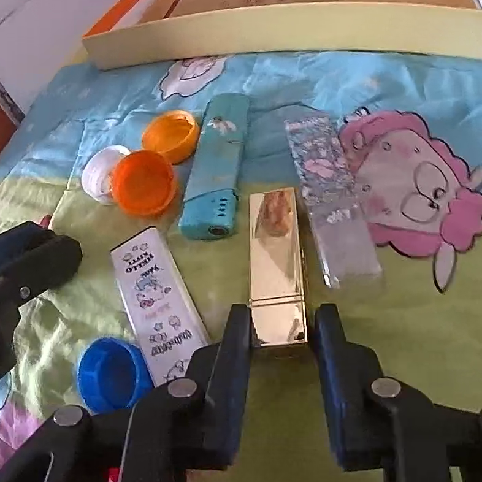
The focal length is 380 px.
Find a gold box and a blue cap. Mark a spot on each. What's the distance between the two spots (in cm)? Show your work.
Gold box: at (275, 256), depth ≈ 13.0 cm
Blue cap: at (112, 373), depth ≈ 12.7 cm
Gap in the image plane ≈ 7.9 cm
Depth gap = 13.0 - 12.7 = 0.3 cm
Straight-line distance = sqrt(gap in the image plane^2 + depth gap^2) = sqrt(7.9^2 + 0.3^2) = 7.9 cm
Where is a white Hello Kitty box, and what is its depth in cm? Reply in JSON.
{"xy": [158, 296], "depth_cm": 13.5}
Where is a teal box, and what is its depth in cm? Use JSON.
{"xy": [216, 170], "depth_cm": 16.4}
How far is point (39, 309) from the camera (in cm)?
15.1
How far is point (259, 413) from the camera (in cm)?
11.5
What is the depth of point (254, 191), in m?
0.17
